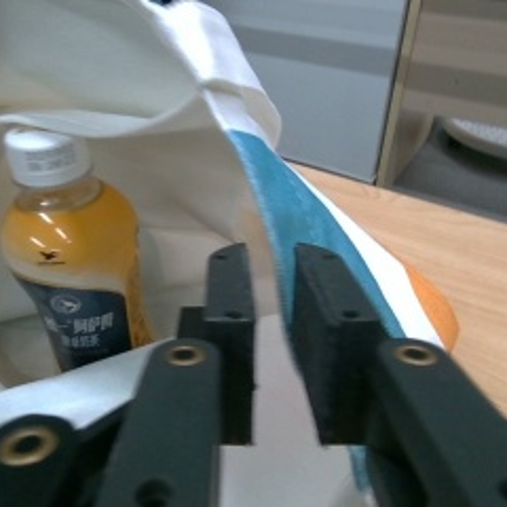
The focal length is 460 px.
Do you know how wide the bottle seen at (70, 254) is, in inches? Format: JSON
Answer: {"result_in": 2.2}
